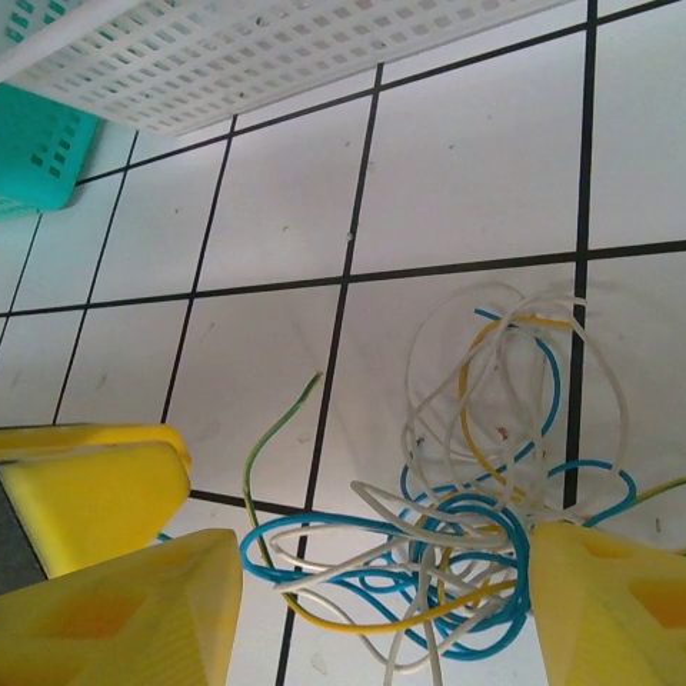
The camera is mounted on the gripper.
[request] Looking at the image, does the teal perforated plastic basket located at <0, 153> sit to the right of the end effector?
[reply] Nope
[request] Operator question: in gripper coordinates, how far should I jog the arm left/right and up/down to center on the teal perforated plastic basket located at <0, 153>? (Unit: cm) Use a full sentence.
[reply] In the tool frame, pointing the fingers straight at the teal perforated plastic basket located at <0, 153> calls for a shift of 23.1 cm to the left and 2.6 cm up.
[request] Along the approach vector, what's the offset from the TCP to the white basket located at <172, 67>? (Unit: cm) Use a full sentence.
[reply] Only counting the approach direction, the white basket located at <172, 67> is forward of the fingertip plane by 22.9 cm.
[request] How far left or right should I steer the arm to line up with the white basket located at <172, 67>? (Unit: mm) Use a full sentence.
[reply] Measured sideways from the fingers, the position of the white basket located at <172, 67> is 97 mm to the left.
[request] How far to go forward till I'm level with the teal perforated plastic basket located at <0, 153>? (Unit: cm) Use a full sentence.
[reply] Only counting the approach direction, the teal perforated plastic basket located at <0, 153> is forward of the fingertip plane by 29.3 cm.
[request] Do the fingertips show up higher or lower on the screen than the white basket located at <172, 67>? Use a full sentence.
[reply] In the picture, the fingertips appear lower than the white basket located at <172, 67>.
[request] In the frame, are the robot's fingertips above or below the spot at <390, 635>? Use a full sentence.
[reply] In the frame, the robot's fingertips are above the spot at <390, 635>.
